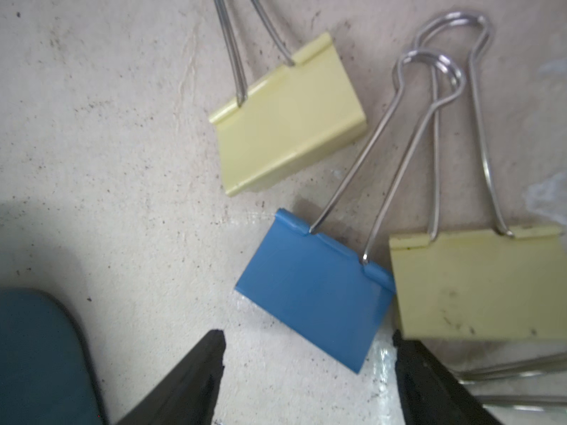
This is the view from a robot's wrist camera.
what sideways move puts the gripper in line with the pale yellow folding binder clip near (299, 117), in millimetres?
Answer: left 4
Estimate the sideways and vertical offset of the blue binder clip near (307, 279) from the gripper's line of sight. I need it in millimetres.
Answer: left 1 and up 26
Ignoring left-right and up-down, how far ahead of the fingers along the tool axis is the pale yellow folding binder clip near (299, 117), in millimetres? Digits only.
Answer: 20
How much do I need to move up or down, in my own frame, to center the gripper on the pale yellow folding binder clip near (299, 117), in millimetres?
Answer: up 78
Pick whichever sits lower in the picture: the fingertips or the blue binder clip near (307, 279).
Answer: the fingertips
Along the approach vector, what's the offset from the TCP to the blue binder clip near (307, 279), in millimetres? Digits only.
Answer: 7
